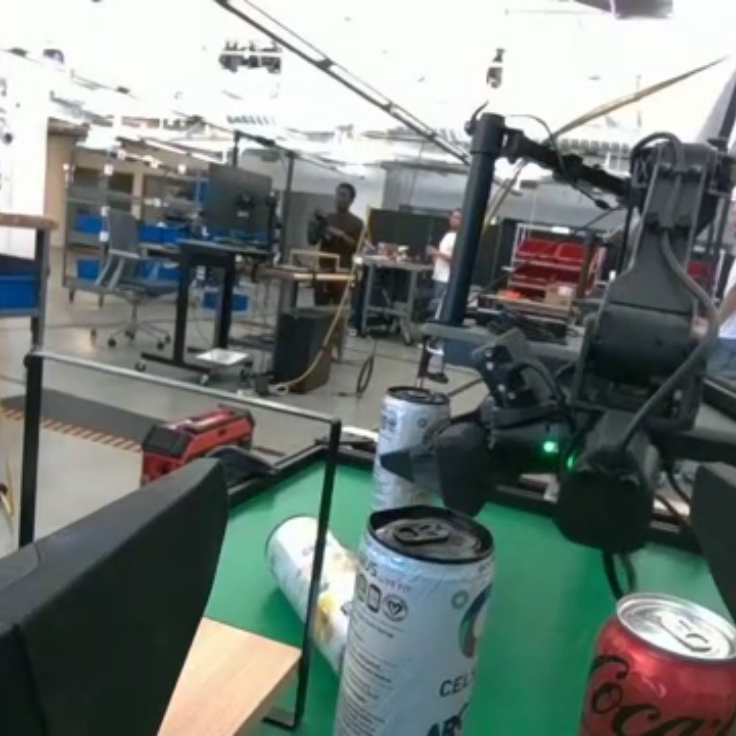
Operator: With equal real widths, which would appear wider in the image: the silver-topped can @ (418, 407) or the red can @ (667, 675)?
Robot: the red can
Operator: In the camera's view, would moving the gripper a little to the right bring it sideways nearer to the red can @ (667, 675)?
Robot: yes
Operator: If the red can @ (667, 675) were pushed straight toward the black-topped can @ (426, 548), which way would it move from the camera's view, left or right?
Robot: left
Operator: Consider two claims. First: the silver-topped can @ (418, 407) is farther from the lens than the black-topped can @ (426, 548). Second: the black-topped can @ (426, 548) is farther from the lens than the silver-topped can @ (418, 407). Which one is correct, the first claim or the second claim?
Robot: the first claim
